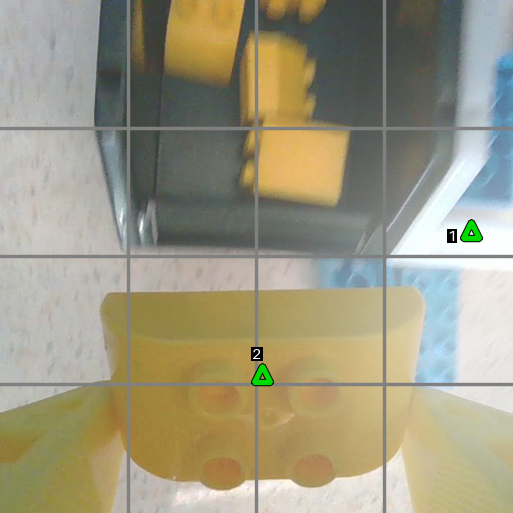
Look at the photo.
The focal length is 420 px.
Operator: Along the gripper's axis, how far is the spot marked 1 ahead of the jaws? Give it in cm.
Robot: ~10.2 cm
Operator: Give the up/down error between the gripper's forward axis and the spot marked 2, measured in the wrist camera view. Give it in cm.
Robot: up by 2.2 cm
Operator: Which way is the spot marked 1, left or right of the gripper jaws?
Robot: right
